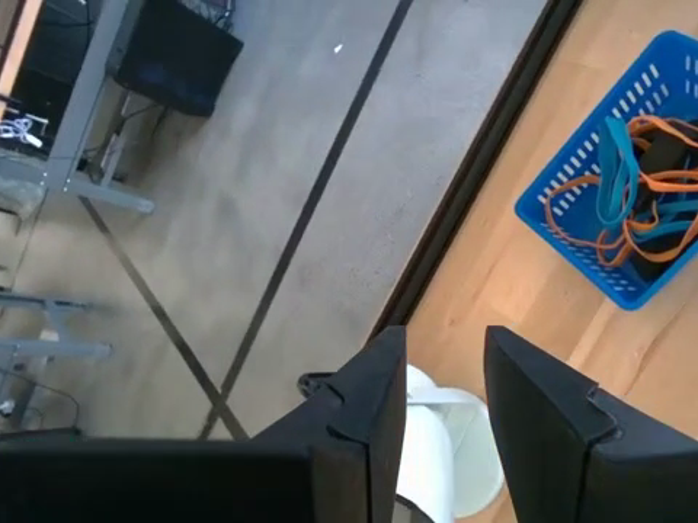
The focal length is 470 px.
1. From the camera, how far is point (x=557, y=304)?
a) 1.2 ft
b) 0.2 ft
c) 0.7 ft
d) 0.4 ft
a
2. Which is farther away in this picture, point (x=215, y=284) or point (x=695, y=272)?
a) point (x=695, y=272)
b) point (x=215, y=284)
b
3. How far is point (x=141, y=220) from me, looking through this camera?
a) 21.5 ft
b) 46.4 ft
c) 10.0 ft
c
